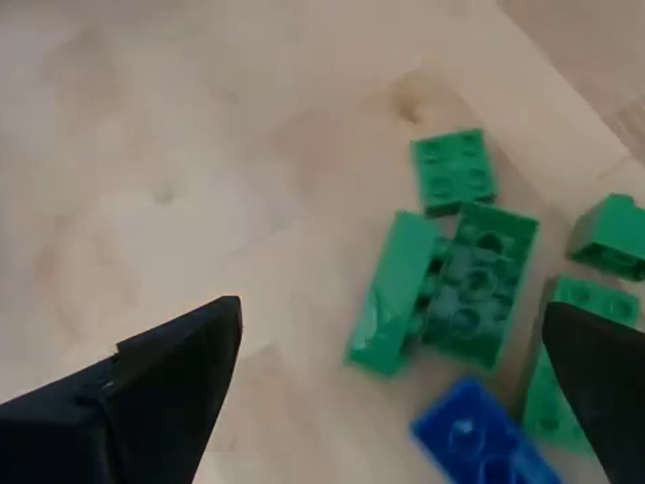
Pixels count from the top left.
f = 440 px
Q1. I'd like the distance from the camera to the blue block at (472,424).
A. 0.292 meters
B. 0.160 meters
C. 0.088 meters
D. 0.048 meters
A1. B. 0.160 meters

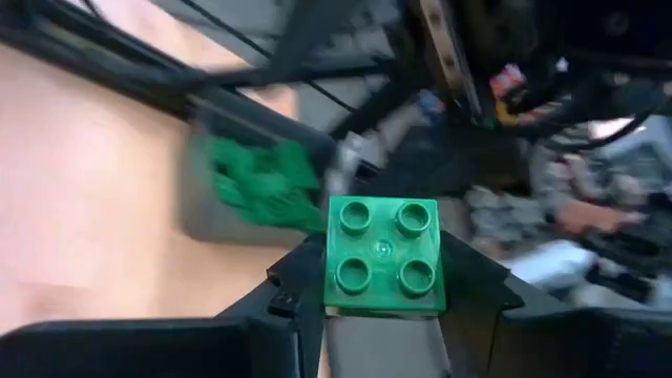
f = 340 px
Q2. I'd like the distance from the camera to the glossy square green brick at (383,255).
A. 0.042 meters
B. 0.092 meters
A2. B. 0.092 meters

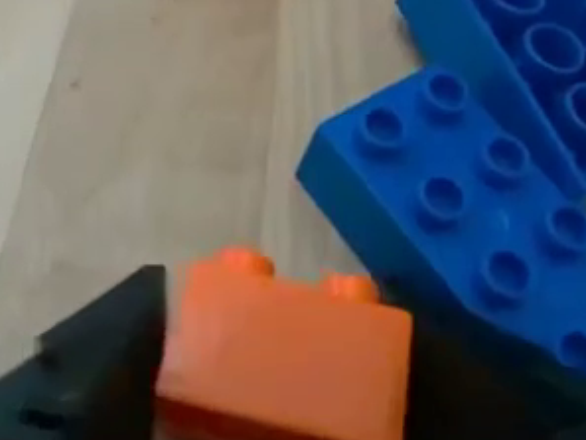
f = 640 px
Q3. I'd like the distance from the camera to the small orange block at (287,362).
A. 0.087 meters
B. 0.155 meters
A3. A. 0.087 meters

